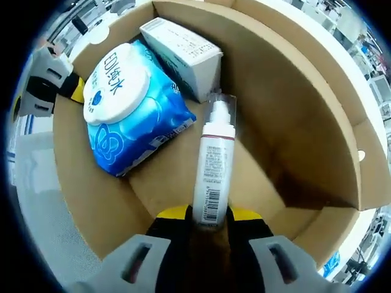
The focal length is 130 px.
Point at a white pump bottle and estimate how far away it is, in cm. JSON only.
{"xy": [214, 165], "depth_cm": 9.6}
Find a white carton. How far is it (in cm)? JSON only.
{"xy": [183, 51], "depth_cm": 7.0}
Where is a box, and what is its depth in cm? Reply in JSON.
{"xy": [294, 122], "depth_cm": 6.5}
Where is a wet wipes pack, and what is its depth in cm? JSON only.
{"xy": [131, 101], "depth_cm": 7.1}
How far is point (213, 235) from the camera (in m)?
0.113
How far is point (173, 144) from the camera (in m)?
0.126
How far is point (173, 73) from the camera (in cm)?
12.7
